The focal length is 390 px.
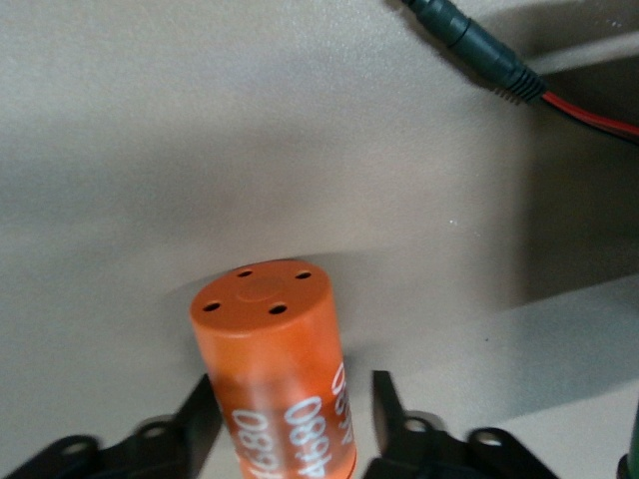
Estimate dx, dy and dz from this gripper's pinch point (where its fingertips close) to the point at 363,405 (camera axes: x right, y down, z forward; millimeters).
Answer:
(30, 13, 15)

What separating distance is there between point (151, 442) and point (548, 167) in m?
0.164

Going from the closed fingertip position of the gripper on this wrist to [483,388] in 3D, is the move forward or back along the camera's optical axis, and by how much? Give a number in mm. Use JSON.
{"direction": "forward", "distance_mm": 24}

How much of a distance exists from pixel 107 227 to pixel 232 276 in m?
0.044

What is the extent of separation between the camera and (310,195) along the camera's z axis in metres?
0.136

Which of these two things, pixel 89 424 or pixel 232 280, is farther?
pixel 89 424

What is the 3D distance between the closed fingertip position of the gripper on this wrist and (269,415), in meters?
0.049

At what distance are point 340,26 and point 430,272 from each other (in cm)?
9.6

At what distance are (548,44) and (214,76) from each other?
0.365ft

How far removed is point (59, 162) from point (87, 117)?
0.056ft

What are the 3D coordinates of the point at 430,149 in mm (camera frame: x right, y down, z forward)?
(38, -34, 137)

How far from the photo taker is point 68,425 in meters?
0.156

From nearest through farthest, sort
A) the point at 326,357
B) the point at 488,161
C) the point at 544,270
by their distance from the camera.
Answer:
the point at 326,357, the point at 488,161, the point at 544,270

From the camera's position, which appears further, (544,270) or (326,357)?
(544,270)

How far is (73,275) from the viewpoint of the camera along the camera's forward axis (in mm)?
133

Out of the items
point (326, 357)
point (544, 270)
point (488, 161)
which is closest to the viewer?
point (326, 357)

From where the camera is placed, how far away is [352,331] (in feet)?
0.531

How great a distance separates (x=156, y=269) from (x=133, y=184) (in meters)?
0.031

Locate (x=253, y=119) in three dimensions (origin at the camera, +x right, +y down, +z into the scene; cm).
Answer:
(-2.2, -4.0, 12.3)

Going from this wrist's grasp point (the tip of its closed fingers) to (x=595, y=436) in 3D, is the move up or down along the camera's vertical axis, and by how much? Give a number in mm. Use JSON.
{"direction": "down", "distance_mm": 47}

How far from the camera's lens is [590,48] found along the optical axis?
0.132m

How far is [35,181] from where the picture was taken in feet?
0.391

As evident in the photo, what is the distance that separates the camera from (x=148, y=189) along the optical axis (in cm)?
12.6

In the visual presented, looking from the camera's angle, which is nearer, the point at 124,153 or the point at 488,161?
the point at 124,153

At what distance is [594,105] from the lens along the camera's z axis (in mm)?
140

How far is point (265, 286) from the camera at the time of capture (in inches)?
4.94

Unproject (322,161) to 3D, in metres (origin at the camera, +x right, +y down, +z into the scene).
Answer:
(0.000, -0.028, 0.132)
